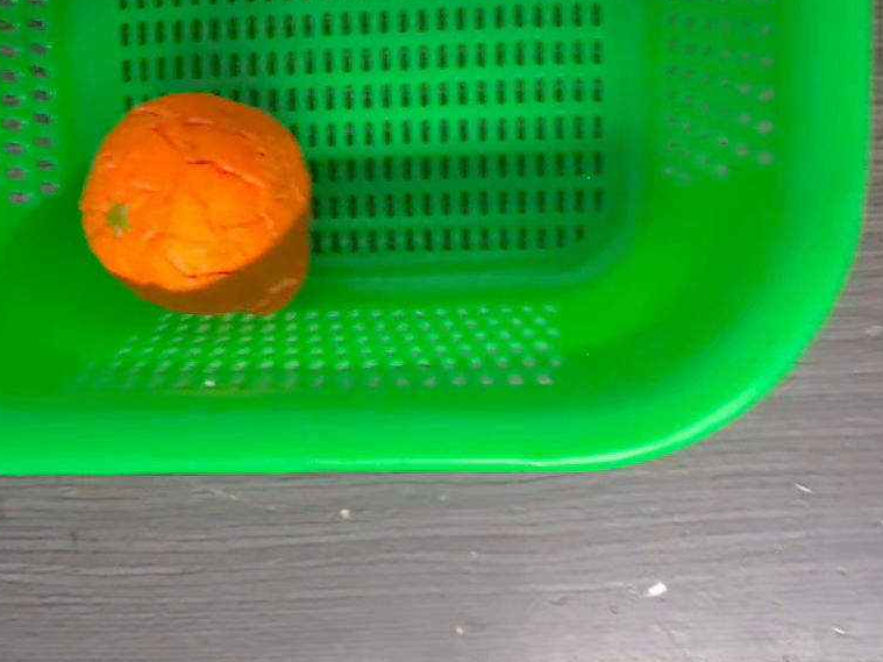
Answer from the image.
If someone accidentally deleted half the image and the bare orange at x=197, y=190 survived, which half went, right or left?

right

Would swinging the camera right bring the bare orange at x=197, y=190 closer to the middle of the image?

no

